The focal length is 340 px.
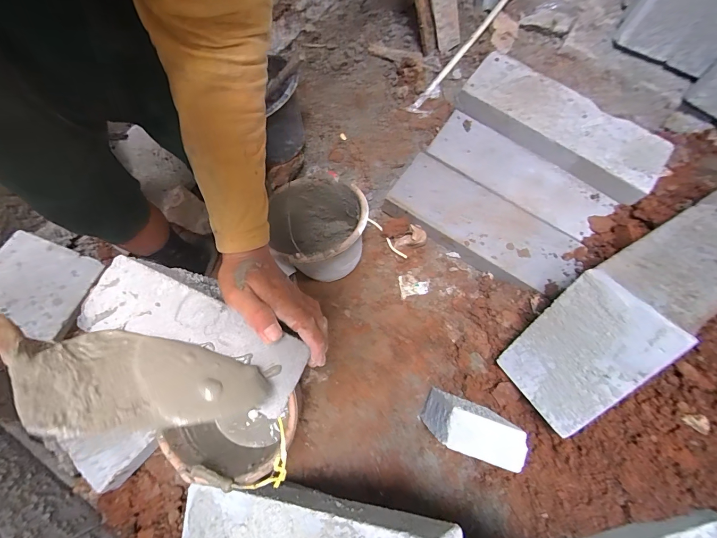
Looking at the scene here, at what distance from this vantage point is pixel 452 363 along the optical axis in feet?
2.864

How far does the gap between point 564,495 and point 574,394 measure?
0.787 ft

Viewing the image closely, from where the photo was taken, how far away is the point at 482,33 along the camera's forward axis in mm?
1338

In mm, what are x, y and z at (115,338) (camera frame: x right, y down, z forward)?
(-202, 58, 286)

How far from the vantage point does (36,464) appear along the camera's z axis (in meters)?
0.778

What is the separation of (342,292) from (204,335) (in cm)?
65.3

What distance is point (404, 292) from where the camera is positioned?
0.951m

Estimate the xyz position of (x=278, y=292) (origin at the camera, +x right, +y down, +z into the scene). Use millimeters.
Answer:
(-76, 22, 325)

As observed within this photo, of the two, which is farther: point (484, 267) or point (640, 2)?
point (640, 2)

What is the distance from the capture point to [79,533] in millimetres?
707

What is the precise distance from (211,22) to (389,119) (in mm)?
1031

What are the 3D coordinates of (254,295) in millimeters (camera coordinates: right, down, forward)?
(-96, 25, 319)

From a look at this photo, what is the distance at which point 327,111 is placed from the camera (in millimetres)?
1150

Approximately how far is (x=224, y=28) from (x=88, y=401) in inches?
11.76

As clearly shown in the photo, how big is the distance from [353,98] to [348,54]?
173 mm

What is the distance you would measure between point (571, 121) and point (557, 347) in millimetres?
702

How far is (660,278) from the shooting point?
29.38 inches

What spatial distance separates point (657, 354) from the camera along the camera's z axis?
61.2cm

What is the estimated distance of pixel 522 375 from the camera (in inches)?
30.48

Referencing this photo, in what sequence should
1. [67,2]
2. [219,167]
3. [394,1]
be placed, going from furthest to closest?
[394,1], [67,2], [219,167]

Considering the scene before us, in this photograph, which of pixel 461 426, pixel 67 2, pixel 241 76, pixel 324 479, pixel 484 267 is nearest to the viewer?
pixel 241 76

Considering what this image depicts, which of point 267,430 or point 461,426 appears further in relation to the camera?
point 267,430

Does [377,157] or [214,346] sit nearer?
[214,346]
